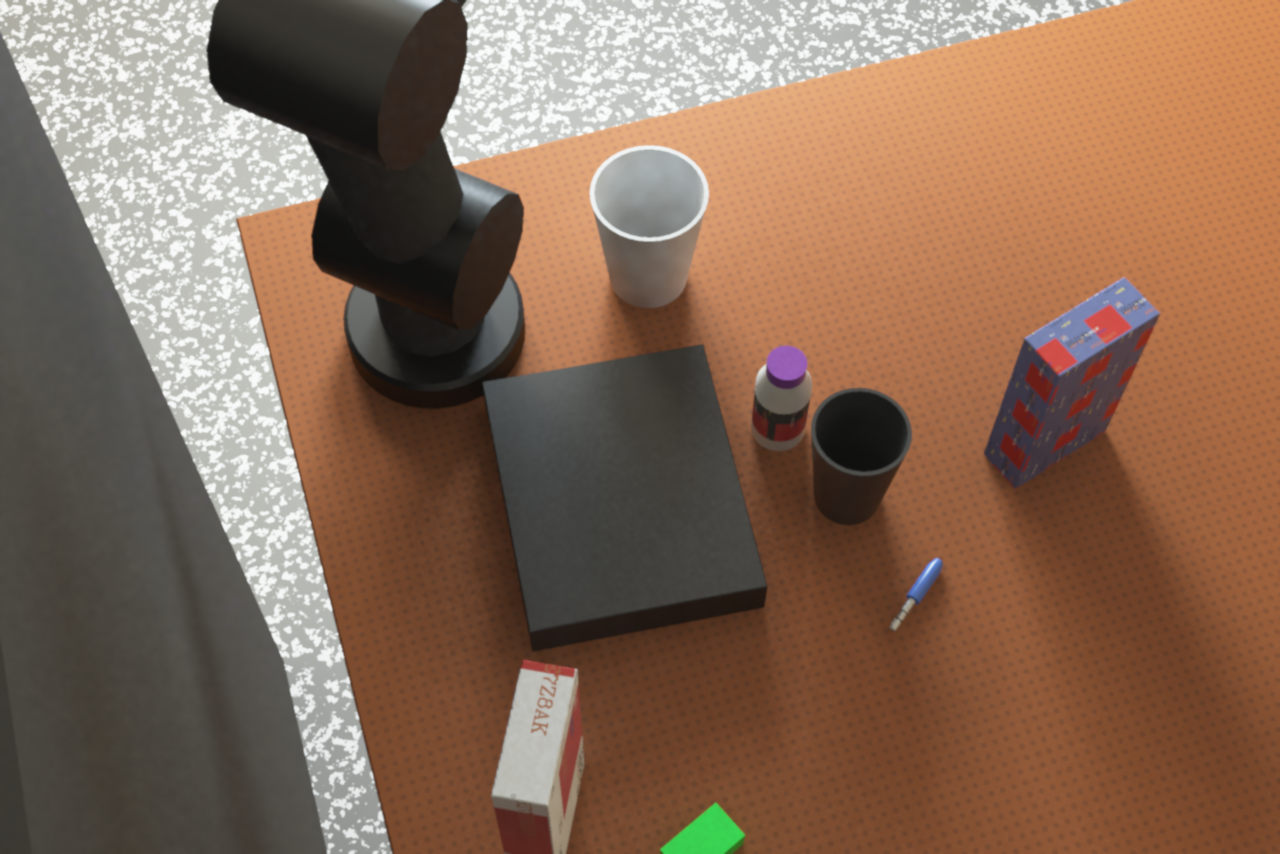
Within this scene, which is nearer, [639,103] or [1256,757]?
[1256,757]

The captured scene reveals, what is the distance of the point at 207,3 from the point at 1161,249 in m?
1.838

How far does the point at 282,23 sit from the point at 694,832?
59.7cm

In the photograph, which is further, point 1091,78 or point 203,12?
point 203,12

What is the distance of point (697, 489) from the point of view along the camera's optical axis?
132.8 cm

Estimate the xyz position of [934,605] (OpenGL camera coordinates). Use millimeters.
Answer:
(219, -133, -1324)

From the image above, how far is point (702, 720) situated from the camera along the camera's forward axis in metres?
1.279

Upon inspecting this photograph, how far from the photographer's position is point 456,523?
135.7 cm

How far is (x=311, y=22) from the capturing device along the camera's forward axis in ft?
3.396

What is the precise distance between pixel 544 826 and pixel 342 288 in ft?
1.784

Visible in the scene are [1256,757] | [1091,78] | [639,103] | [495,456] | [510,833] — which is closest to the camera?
[510,833]

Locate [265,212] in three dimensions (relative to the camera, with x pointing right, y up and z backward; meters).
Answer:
(-0.316, 0.181, -1.501)

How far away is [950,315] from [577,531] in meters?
0.371

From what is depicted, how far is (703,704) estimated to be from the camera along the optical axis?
1285 millimetres

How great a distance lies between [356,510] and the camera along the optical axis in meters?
1.362

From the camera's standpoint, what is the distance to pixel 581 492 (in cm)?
132.6

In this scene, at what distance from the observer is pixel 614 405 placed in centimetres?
136.4
